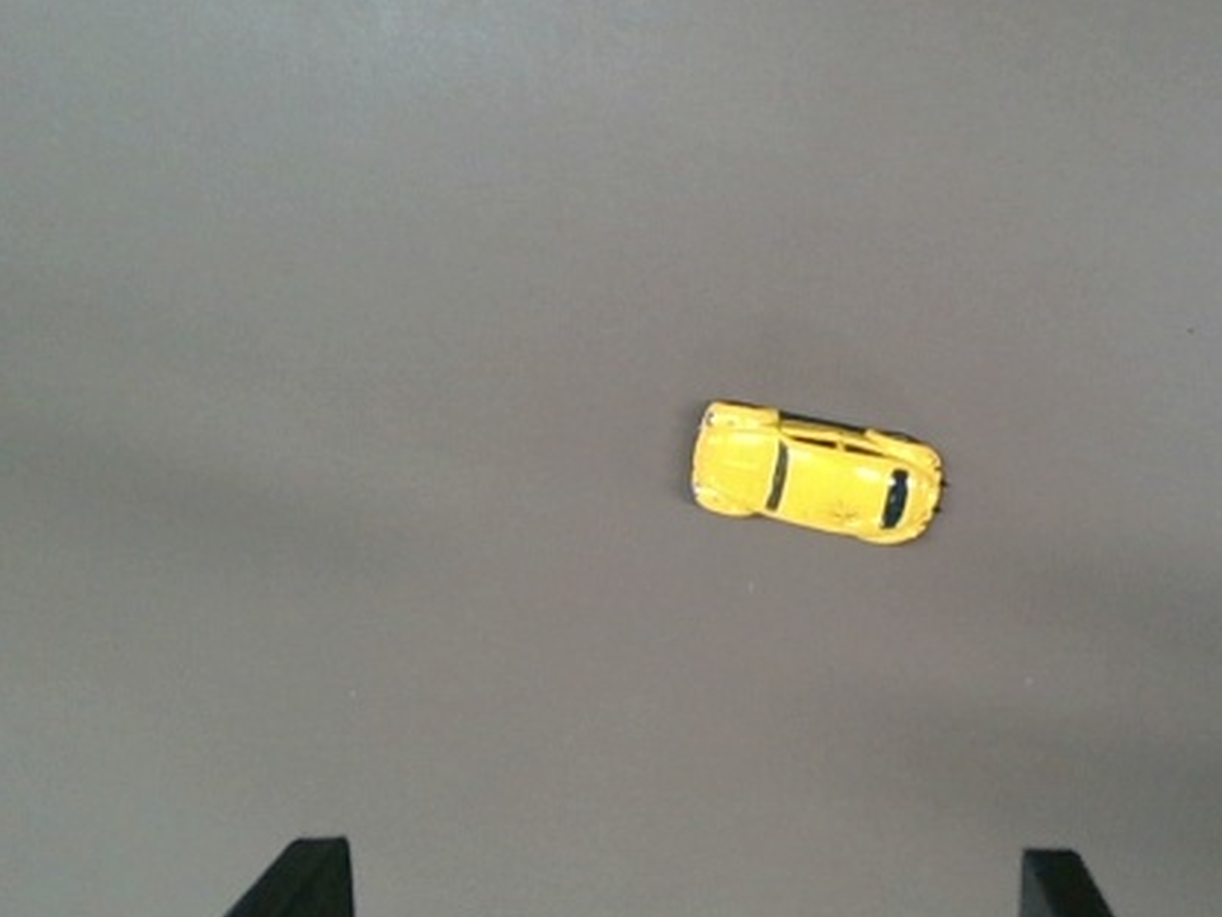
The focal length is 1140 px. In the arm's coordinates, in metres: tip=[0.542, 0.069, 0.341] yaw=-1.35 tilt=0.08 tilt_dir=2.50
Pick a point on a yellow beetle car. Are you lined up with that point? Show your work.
Yellow beetle car: pixel (818, 474)
Spot straight below the gripper: (782, 476)
Gap right in the picture: about 0.015 m
Gap up in the picture: about 0.001 m
Picture right, in the arm's axes = (cos(yaw), sin(yaw)) = (cos(-1.35), sin(-1.35)) = (0.219, -0.976)
Picture up, in the arm's axes = (-sin(yaw), cos(yaw)) = (0.976, 0.219)
Move = gap right * picture right + gap up * picture up = 0.015 * (0.219, -0.976) + 0.001 * (0.976, 0.219) = (0.004, -0.014) m
Goal = tip + move = (0.542, 0.069) + (0.004, -0.014) = (0.546, 0.055) m
Distance to move = sqrt(0.004^2 + (-0.014)^2) = 0.015 m
Lined up (within 0.02 m)? 0.015 < 0.02, so yes
